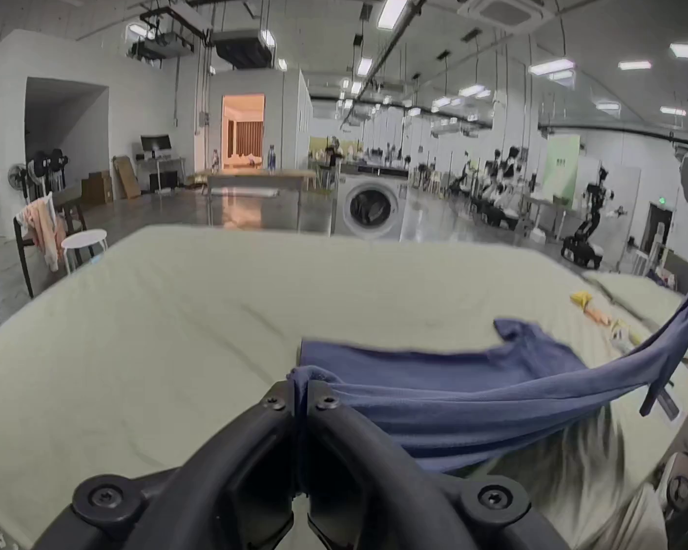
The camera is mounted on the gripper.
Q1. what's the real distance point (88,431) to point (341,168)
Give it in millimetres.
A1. About 2222 mm

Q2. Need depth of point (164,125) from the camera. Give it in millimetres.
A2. About 4973 mm

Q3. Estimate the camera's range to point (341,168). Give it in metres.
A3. About 2.134 m

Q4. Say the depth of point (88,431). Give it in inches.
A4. About 8.7 in

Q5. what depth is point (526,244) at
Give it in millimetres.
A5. About 3928 mm

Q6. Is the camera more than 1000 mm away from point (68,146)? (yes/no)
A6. Yes

